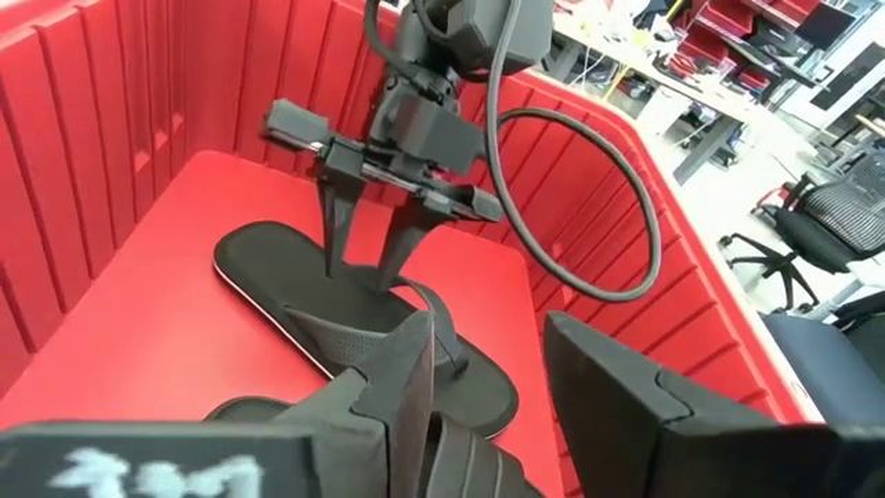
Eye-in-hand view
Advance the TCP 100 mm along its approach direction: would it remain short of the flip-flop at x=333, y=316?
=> yes
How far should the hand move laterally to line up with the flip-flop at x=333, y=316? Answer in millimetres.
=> 103 mm left
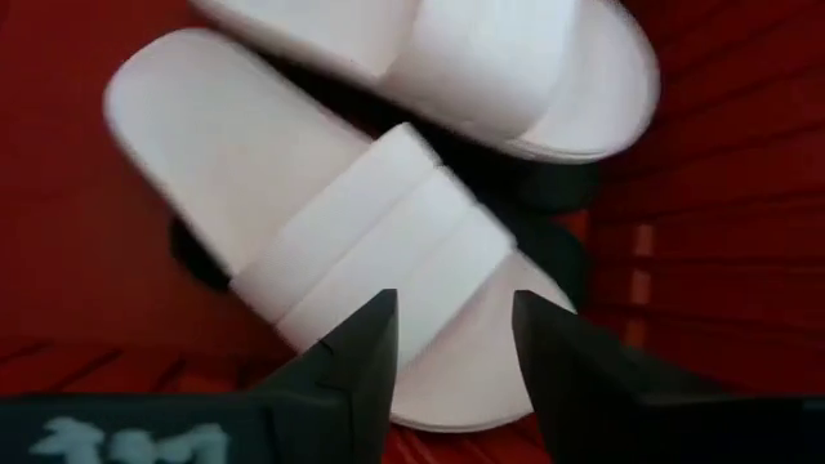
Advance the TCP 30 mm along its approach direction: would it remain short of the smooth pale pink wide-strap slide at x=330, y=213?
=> yes
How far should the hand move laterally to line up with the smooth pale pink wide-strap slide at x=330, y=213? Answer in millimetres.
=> 40 mm left
